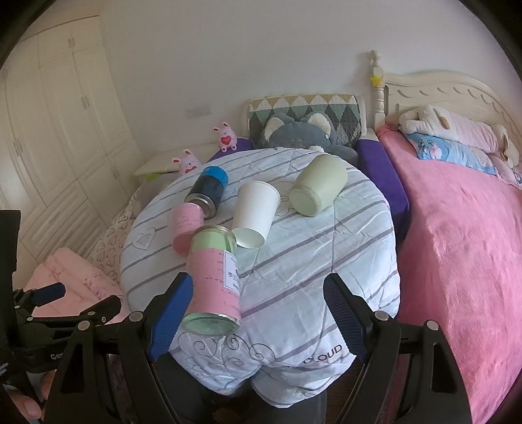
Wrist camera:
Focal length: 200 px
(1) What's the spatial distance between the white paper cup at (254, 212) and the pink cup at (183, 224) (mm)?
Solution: Around 113 mm.
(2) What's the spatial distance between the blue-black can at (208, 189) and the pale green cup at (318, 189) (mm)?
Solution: Around 197 mm.
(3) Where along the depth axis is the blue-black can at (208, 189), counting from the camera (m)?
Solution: 0.367 m or so.
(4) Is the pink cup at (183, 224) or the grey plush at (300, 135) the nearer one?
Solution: The pink cup.
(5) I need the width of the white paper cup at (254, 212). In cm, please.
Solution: Around 5.8 cm across.
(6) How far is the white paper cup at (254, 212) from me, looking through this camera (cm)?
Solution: Somewhere near 28.7 cm.
